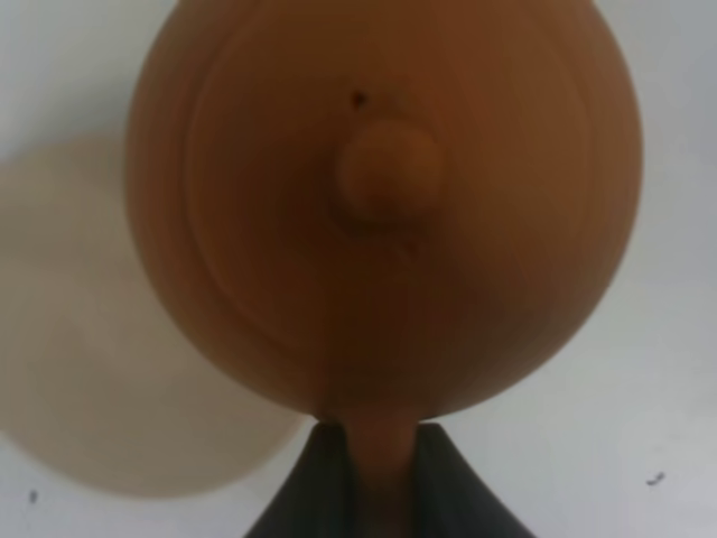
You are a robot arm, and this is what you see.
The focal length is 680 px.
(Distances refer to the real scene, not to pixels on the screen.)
distance pixel (695,223) to pixel (671,419) - 6.0 centimetres
pixel (197,499) z distance from camera - 20.0 centimetres
pixel (590,515) depth from viewpoint - 21.9 centimetres
camera range to pixel (668,343) - 20.0 centimetres
point-to-point distance pixel (668,343)–pixel (643,479) - 4.5 centimetres
distance from camera to pixel (671,419) - 20.6 centimetres
